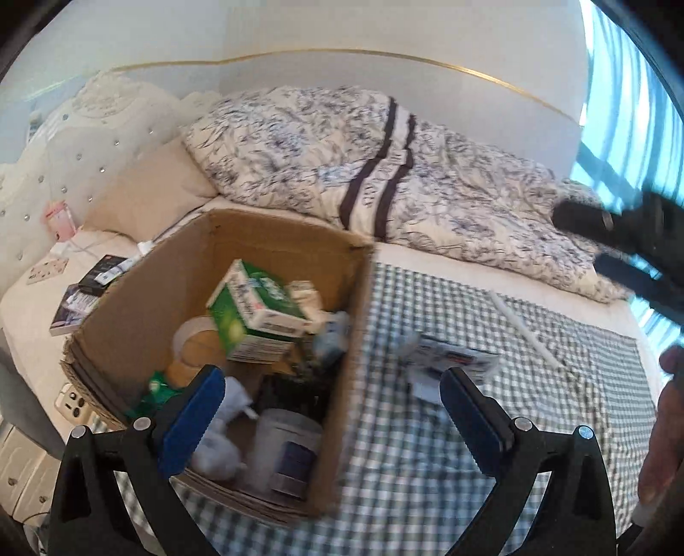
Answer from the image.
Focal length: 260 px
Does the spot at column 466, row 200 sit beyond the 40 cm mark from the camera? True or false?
True.
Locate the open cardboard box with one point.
column 128, row 317
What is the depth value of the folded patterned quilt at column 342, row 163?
71.5 cm.
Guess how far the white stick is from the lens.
38.3 cm.
